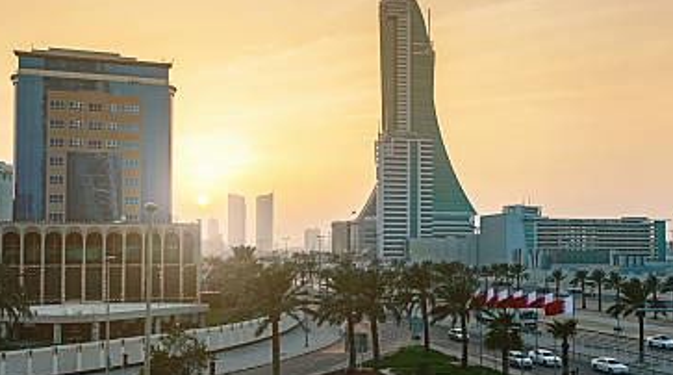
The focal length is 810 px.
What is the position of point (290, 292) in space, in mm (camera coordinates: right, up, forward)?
(-3467, -8064, 62677)

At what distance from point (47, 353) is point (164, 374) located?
93.3 feet

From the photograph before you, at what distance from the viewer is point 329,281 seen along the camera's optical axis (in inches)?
2951

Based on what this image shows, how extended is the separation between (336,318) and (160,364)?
22.9m

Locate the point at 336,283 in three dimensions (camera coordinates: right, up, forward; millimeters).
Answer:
(89, -8595, 72819)

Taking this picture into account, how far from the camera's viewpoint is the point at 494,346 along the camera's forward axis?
6796cm

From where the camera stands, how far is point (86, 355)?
80967mm

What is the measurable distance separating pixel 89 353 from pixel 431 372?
109 ft

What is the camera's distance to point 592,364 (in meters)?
78.2

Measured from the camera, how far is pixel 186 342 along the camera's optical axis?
186 feet

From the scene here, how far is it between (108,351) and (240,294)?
20.8 metres

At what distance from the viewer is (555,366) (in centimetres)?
7875

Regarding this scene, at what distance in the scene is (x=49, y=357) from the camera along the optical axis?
78.0 m

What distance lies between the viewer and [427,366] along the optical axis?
238 ft

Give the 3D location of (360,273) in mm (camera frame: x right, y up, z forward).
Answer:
(2317, -8029, 75047)

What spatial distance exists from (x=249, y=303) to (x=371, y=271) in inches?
686

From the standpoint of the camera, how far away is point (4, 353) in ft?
247
